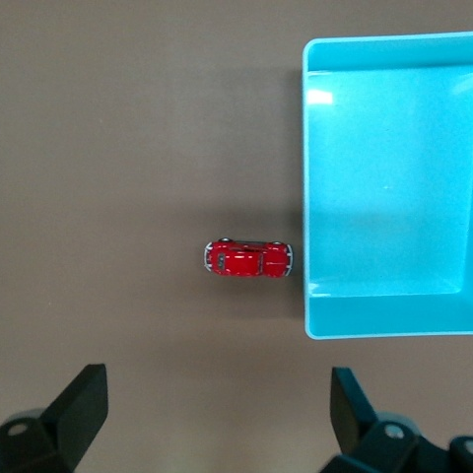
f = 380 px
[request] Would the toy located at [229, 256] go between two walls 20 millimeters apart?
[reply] no
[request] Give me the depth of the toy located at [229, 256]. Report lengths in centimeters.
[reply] 48.2 centimeters
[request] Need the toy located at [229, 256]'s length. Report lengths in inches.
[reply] 4.5 inches
